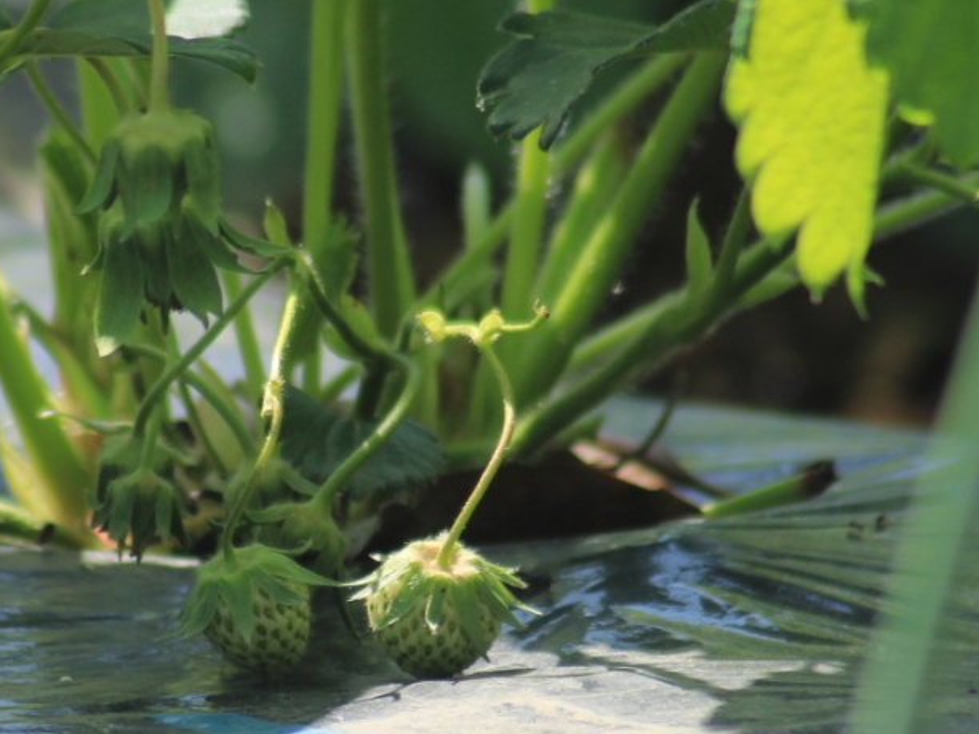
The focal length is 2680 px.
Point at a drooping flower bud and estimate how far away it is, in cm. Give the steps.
Position in the image: (160, 223)
Edges: (125, 339), (167, 107)
Size in the image = sqrt((167 - 125)^2 + (339 - 107)^2) = 236 px
Actual size: about 2.9 cm
Depth = focal length * actual size / size in the image = 2680 * 2.9 / 236 = 32.9 cm
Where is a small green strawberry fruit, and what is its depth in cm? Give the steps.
Position in the image: (437, 606)
Edges: (368, 618), (525, 584)
Size in the image = sqrt((525 - 368)^2 + (618 - 584)^2) = 161 px
Actual size: about 2.0 cm
Depth = focal length * actual size / size in the image = 2680 * 2.0 / 161 = 33.3 cm
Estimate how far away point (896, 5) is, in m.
0.28
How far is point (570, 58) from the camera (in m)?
0.36
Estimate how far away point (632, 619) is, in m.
0.36
